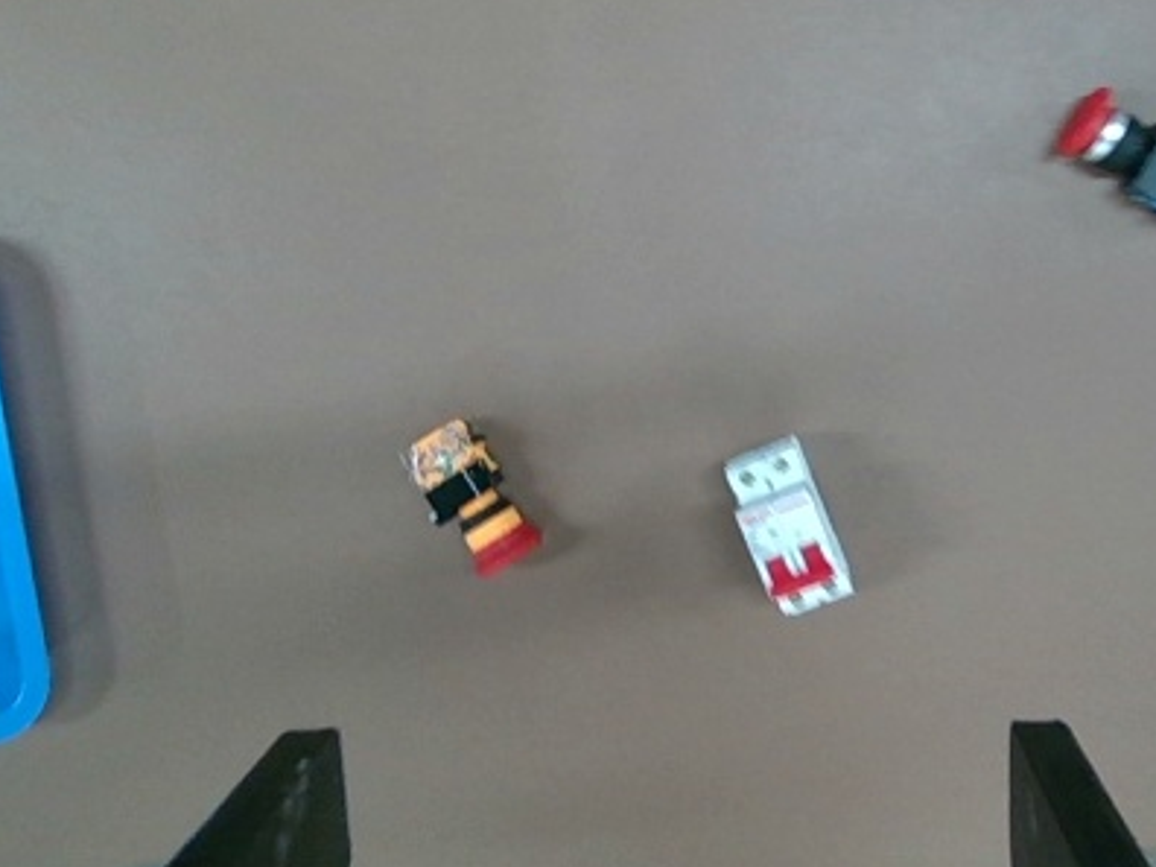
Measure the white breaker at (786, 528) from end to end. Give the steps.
Actual size: about 7.7 cm
Edge pixels: (755, 451), (818, 605)
Size in pixels = sqrt((818 - 755)^2 + (605 - 451)^2) = 166 px
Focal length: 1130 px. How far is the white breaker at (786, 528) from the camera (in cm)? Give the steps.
Depth = focal length * actual size / size in pixels = 1130 * 7.7 / 166 = 52.4 cm
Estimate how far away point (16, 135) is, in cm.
57.9
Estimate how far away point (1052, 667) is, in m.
0.587
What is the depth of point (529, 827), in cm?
60.9
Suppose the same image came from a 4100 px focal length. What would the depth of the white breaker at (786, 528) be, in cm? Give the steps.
Depth = focal length * actual size / size in pixels = 4100 * 7.7 / 166 = 190.2 cm
